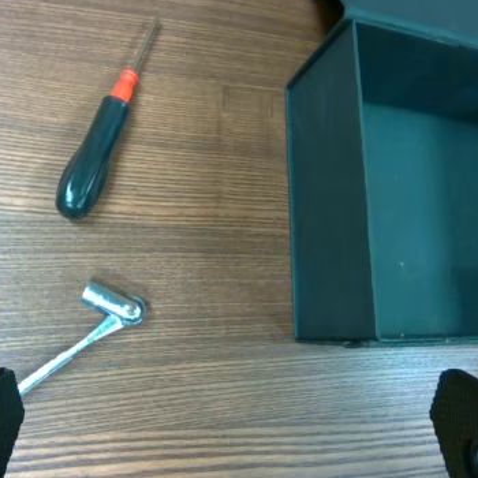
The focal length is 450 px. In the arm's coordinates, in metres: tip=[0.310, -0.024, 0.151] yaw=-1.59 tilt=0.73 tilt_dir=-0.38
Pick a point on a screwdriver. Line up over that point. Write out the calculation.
Screwdriver: at (82, 182)
Spot straight below the gripper: (139, 354)
Offset right in the image ≈ -0.037 m
Offset up in the image ≈ 0.090 m
Image right, in the arm's axes = (cos(yaw), sin(yaw)) = (cos(-1.59), sin(-1.59)) = (-0.019, -1.000)
Image up, in the arm's axes = (-sin(yaw), cos(yaw)) = (1.000, -0.019)
Move = offset right × image right + offset up × image up = -0.037 × (-0.019, -1.000) + 0.090 × (1.000, -0.019) = (0.091, 0.035) m
New position = tip + move = (0.310, -0.024) + (0.091, 0.035) = (0.401, 0.011) m
Distance to move = √(0.091² + 0.035²) = 0.097 m
Lined up to begin with (within 0.02 m)? 0.097 ≥ 0.02, so no
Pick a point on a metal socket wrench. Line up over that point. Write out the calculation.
Metal socket wrench: at (124, 309)
Spot straight below the gripper: (139, 354)
Offset right in the image ≈ -0.010 m
Offset up in the image ≈ 0.024 m
Image right, in the arm's axes = (cos(yaw), sin(yaw)) = (cos(-1.59), sin(-1.59)) = (-0.019, -1.000)
Image up, in the arm's axes = (-sin(yaw), cos(yaw)) = (1.000, -0.019)
Move = offset right × image right + offset up × image up = -0.010 × (-0.019, -1.000) + 0.024 × (1.000, -0.019) = (0.024, 0.010) m
New position = tip + move = (0.310, -0.024) + (0.024, 0.010) = (0.334, -0.014) m
Distance to move = √(0.024² + 0.010²) = 0.026 m
Lined up to begin with (within 0.02 m)? 0.026 ≥ 0.02, so no
